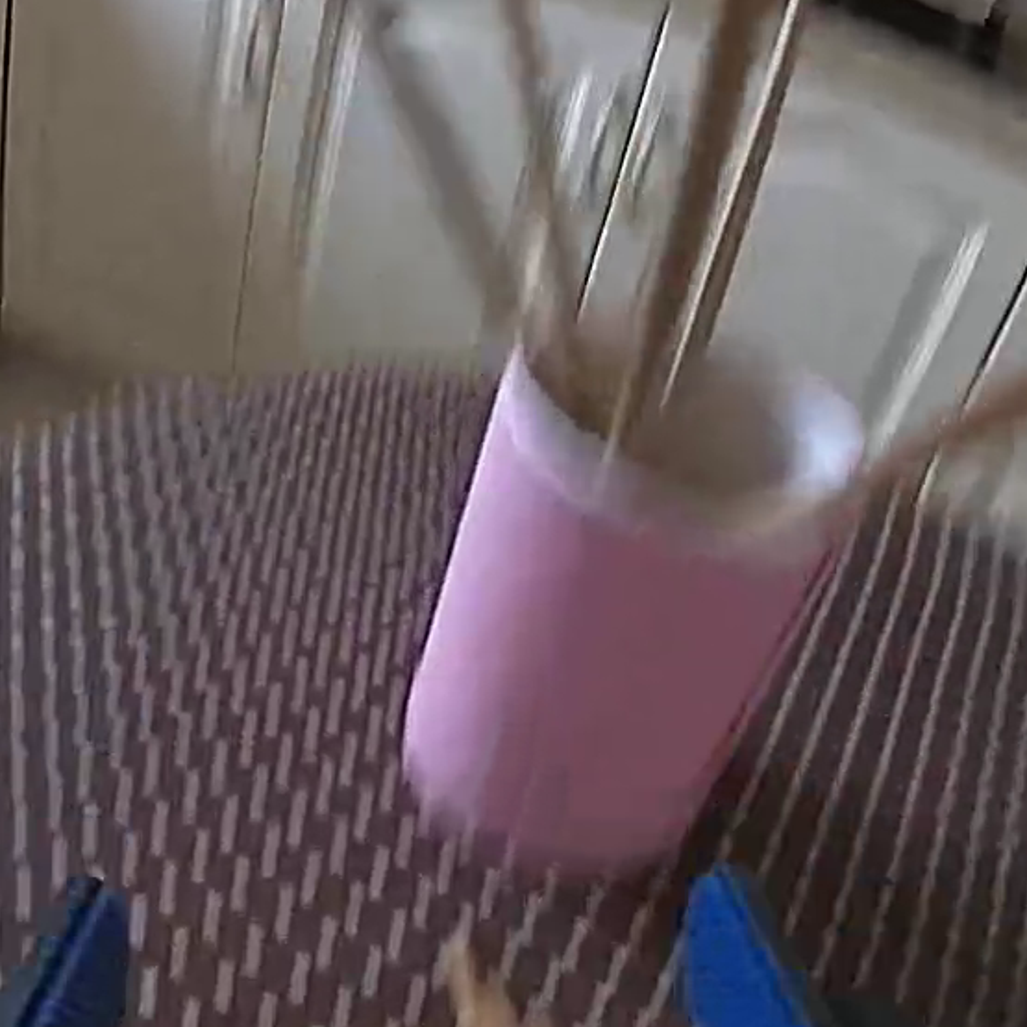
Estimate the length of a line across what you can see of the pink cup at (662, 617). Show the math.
True span ~ 7.3 cm
Opposite edges: (453, 553), (779, 653)
Span in the image = sqrt((779 - 453)**2 + (653 - 553)**2) = 341 px
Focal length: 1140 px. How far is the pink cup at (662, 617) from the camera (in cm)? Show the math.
Depth = focal length * true span / span in the image = 1140 * 7.3 / 341 = 24.4 cm
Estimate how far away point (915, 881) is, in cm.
29.3
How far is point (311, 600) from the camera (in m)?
0.333
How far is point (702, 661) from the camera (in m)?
0.229
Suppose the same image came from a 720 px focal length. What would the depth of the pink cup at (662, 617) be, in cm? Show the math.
Depth = focal length * true span / span in the image = 720 * 7.3 / 341 = 15.4 cm
